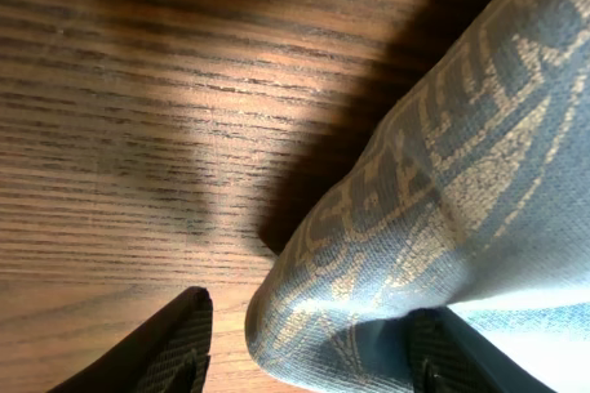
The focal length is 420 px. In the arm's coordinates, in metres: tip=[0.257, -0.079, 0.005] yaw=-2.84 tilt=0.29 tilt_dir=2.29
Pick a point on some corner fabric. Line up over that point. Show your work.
Corner fabric: at (524, 208)
Going straight down, the gripper lands at: (308, 310)
Error right in the image ≈ 0.039 m
Error up in the image ≈ 0.032 m
Image right, in the arm's axes = (cos(yaw), sin(yaw)) = (cos(-2.84), sin(-2.84)) = (-0.955, -0.297)
Image up, in the arm's axes = (-sin(yaw), cos(yaw)) = (0.297, -0.955)
Move = error right · image right + error up · image up = 0.039 · (-0.955, -0.297) + 0.032 · (0.297, -0.955) = (-0.028, -0.042) m
Goal = tip + move = (0.257, -0.079) + (-0.028, -0.042) = (0.229, -0.121) m
Distance to move = √((-0.028)² + (-0.042)²) = 0.050 m
Lined up before the move (within 0.02 m)? 0.050 ≥ 0.02, so no
